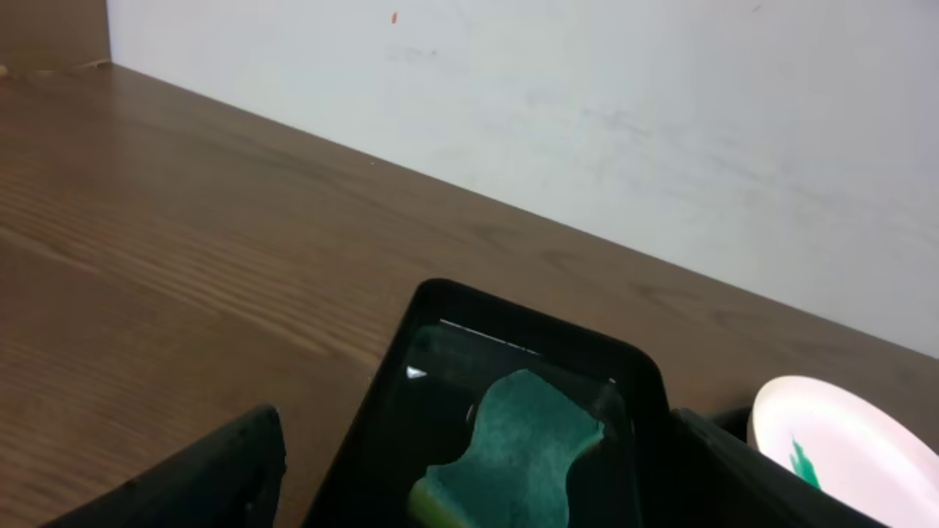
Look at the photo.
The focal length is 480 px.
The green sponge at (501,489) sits 16.5 cm from the gripper's fingertips.
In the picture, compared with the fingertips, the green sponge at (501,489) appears lower.
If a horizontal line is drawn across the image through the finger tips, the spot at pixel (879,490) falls below it.
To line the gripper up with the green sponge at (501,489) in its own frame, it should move 1.4 cm to the right and 13.4 cm down.
